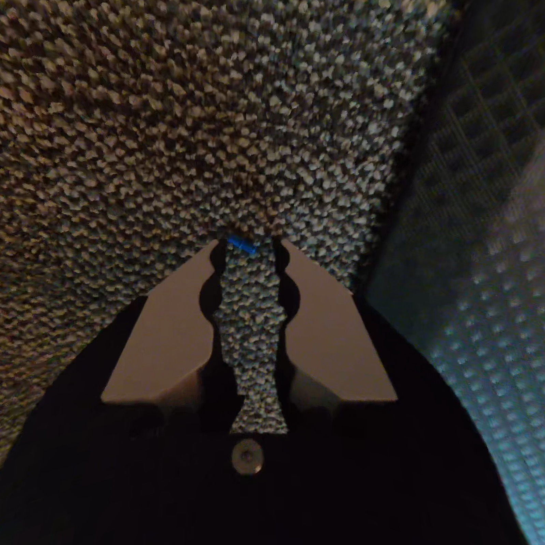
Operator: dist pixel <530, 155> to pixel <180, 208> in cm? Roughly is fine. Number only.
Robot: 16
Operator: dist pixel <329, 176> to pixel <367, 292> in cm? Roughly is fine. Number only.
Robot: 7
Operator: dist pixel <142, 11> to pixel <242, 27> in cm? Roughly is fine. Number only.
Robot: 4
